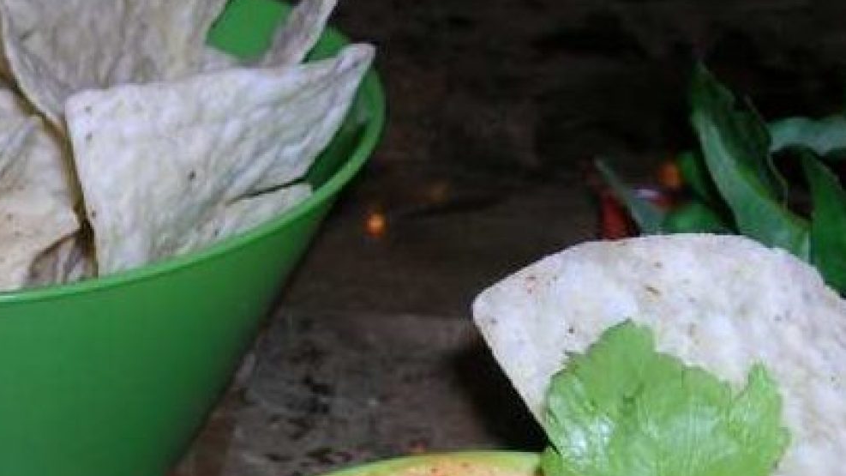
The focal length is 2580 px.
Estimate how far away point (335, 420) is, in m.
0.654
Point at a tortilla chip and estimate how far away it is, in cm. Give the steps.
Pixel: (200, 147)
Edge pixels: (87, 198), (371, 58)
Apparent span = sqrt((371 - 87)**2 + (198 - 58)**2) = 317 px
Actual span ~ 6.8 cm
Depth = focal length * actual span / apparent span = 2580 * 6.8 / 317 = 55.3 cm
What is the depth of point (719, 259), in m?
0.492
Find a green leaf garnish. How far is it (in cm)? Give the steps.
Pixel: (744, 166)
Edge pixels: (697, 68), (801, 257)
Apparent span = sqrt((801 - 697)**2 + (257 - 68)**2) = 216 px
Actual span ~ 4.8 cm
Depth = focal length * actual span / apparent span = 2580 * 4.8 / 216 = 57.3 cm
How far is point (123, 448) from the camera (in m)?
0.585
